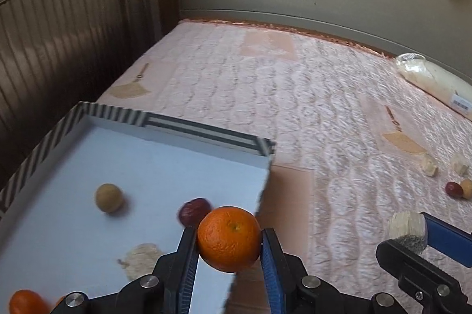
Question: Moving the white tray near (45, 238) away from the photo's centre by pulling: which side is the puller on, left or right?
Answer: Left.

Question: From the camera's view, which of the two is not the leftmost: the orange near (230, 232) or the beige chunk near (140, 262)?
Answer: The orange.

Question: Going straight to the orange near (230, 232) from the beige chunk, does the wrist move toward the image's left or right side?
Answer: Right.

